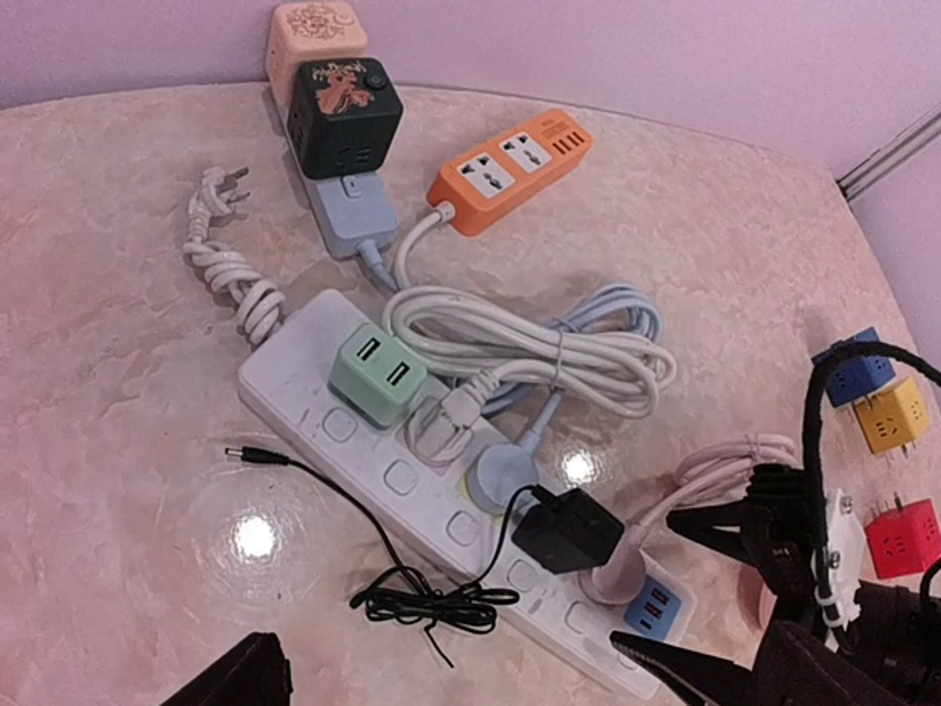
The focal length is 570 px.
Q: After rotating the photo 90 degrees clockwise, is the black plug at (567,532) lower or higher than the socket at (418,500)?
1) lower
2) higher
A: 1)
Q: Is pulling the socket to the right in the photo a way to move it away from the black plug?
1) no
2) yes
A: 1)
